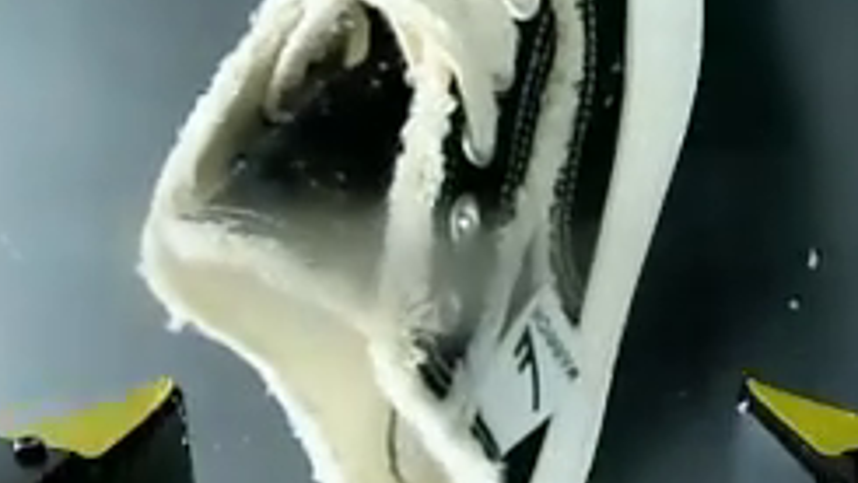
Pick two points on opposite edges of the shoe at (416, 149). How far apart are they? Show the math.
Real size: about 12.0 cm
Endpoints: (208, 91), (656, 217)
Apparent size = sqrt((656 - 208)^2 + (217 - 91)^2) = 465 px
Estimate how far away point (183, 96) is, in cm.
31.7
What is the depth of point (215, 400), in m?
0.314
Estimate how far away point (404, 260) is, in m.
0.136
